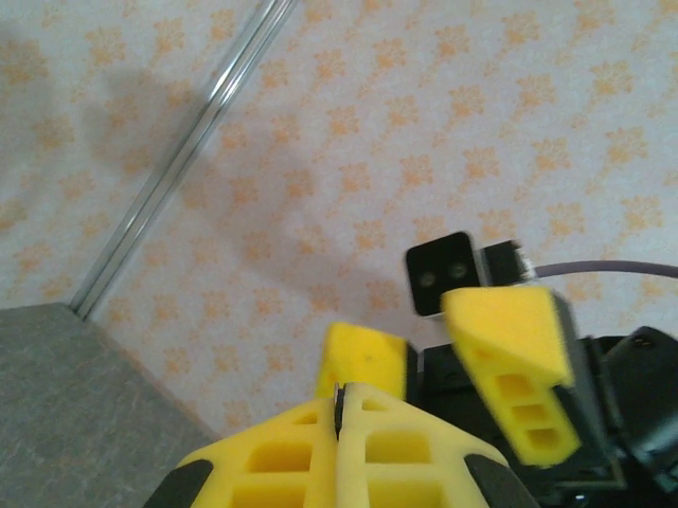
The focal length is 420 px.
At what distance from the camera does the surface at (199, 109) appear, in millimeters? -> That's 684 millimeters.
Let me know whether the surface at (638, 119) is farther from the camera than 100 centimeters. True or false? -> False
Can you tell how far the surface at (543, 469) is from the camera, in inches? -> 5.5 inches or so.
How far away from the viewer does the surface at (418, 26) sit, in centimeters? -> Around 63.1 centimeters.
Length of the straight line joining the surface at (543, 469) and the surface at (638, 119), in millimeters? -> I'd say 602 millimeters.
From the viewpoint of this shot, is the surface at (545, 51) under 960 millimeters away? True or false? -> True
